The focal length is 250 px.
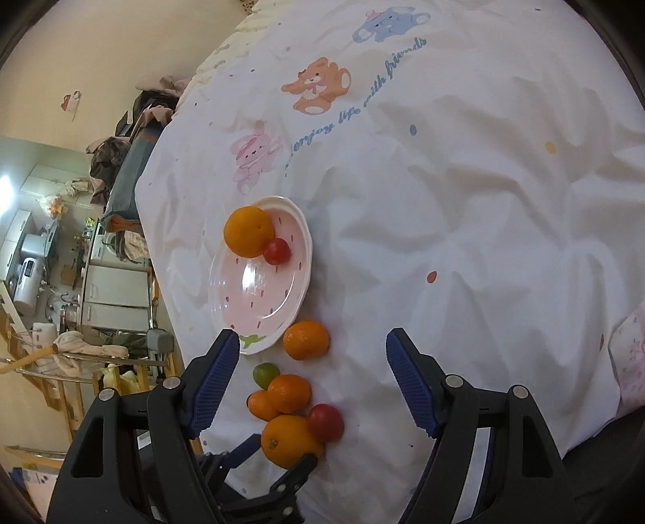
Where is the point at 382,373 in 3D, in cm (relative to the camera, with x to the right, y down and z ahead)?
(5.2, 7.8, 16.8)

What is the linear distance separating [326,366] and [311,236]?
134 millimetres

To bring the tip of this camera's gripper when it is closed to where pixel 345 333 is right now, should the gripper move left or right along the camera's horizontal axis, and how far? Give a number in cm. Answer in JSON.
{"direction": "right", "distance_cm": 2.7}

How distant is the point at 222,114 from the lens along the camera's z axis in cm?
47.9

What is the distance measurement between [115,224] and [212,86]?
0.505 metres

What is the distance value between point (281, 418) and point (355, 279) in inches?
6.07

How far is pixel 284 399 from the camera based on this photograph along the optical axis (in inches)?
8.53

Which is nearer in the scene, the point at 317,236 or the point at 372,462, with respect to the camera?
the point at 372,462

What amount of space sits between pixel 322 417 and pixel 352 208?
19.1 cm

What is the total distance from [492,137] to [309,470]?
1.030 feet

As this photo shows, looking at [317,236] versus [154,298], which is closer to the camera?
[317,236]

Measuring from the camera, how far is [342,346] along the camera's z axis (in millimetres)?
212

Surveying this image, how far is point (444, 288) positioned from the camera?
0.161 m

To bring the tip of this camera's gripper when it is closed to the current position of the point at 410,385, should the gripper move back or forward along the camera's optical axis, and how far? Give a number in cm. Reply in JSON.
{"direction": "back", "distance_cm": 4.5}

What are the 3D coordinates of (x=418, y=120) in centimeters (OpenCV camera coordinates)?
(9.7, -13.6, 18.5)

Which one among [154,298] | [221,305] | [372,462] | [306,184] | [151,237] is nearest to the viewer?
[372,462]

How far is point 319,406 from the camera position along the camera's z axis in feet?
0.659

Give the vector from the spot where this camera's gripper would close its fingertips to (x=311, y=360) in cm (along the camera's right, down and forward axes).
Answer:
(-0.3, 5.6, 10.9)

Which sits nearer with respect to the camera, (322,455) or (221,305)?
(322,455)

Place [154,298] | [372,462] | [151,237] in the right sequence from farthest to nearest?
[154,298] > [151,237] > [372,462]

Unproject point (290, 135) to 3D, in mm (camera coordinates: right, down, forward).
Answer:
(-30, -177, 298)

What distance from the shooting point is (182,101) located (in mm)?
710

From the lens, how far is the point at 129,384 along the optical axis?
4.328 feet

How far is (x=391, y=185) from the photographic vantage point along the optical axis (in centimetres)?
20.7

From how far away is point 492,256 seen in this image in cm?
14.0

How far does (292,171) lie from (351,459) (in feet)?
1.059

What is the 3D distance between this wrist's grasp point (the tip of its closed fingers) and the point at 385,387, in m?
0.082
